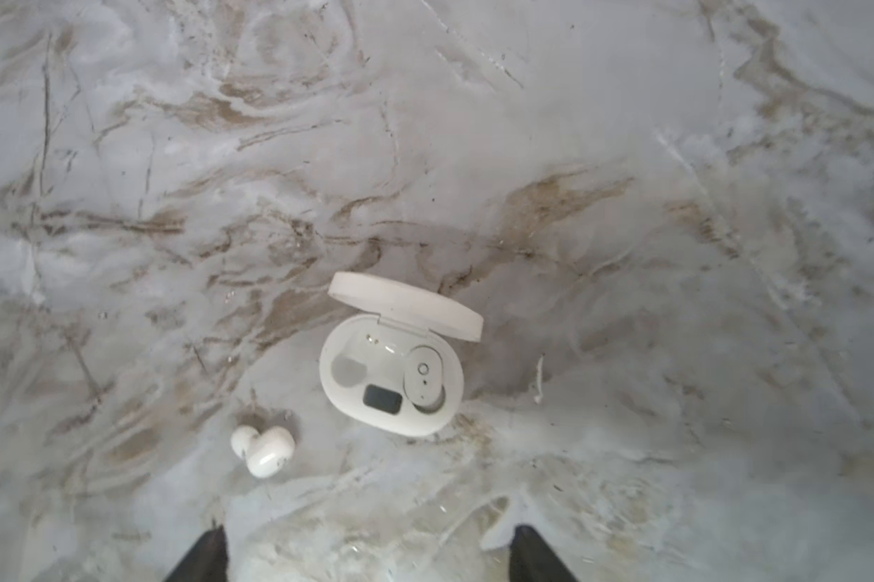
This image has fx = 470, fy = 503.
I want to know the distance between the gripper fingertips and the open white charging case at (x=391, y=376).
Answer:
~0.098 m
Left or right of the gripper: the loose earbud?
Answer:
left
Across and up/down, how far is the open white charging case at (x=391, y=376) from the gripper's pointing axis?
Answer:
right 0.011 m, then down 0.031 m
